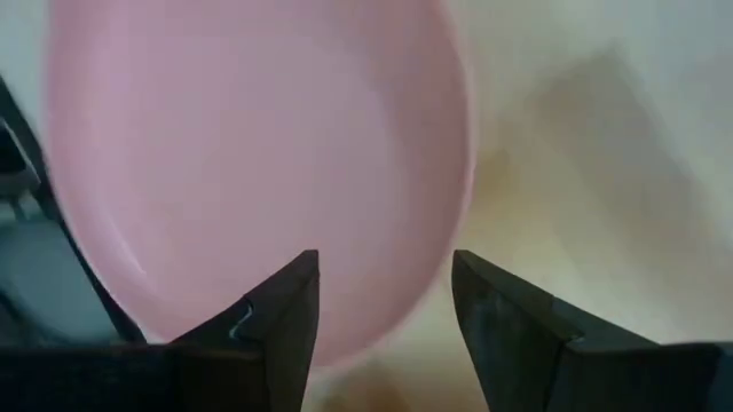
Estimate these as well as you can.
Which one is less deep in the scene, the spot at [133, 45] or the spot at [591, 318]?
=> the spot at [591, 318]
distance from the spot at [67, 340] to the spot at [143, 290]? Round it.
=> about 10 cm
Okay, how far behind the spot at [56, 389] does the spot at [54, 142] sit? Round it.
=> about 16 cm
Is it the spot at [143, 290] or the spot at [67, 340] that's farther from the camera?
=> the spot at [67, 340]
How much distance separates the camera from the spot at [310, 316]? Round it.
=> about 9 cm
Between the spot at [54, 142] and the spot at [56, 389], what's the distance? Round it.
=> about 22 cm
